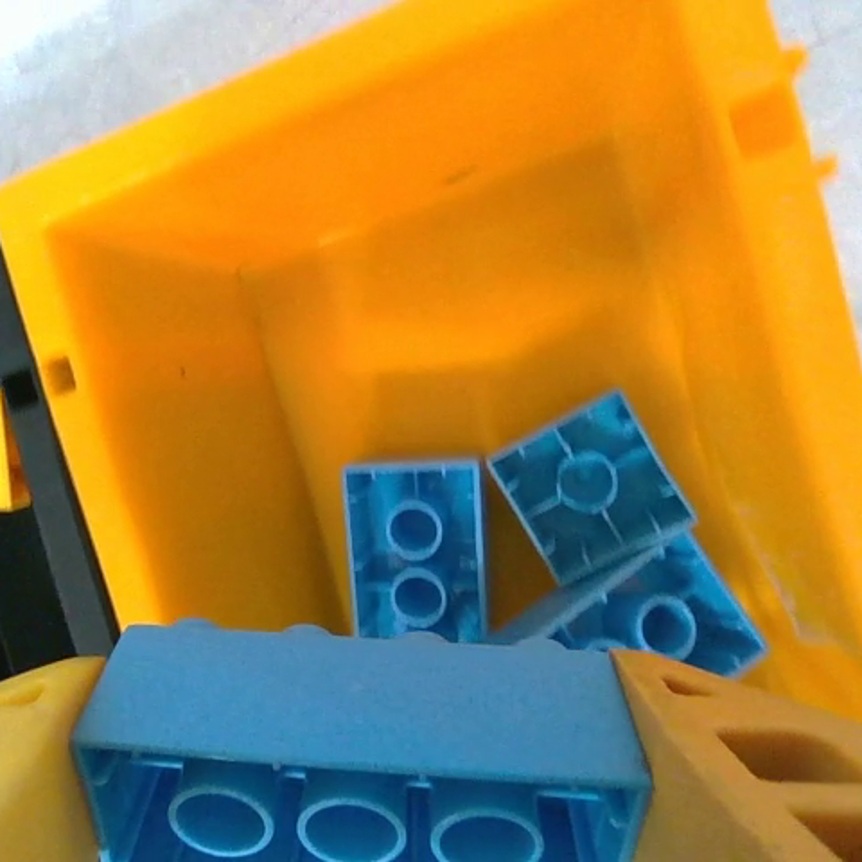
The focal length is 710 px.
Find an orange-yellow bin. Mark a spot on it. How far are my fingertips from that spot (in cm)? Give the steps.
Where the fingertips would meet: at (353, 699), depth ≈ 9.3 cm
Orange-yellow bin: at (467, 216), depth ≈ 17.2 cm
Forward = object depth - fingertip depth = 17.2 - 9.3 = 7.9 cm
Right of the fingertips ≈ 2.9 cm
Down from the fingertips ≈ -8.8 cm
Distance = √(forward² + right² + down²) = √(7.9² + 2.9² + (-8.8)²) = 12.2 cm
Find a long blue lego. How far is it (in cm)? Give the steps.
Pixel: (304, 744)
Edges: (72, 742), (638, 742)
Size in the image = 638 - 72 = 566 px
Physical size ≈ 6.0 cm
Depth = focal length · physical size / size in the image = 710 · 6.0 / 566 = 7.5 cm
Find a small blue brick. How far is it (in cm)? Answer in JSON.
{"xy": [663, 602], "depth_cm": 14.6}
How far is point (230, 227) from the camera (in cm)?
15.3
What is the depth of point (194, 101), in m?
0.112
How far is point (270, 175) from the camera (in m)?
0.131
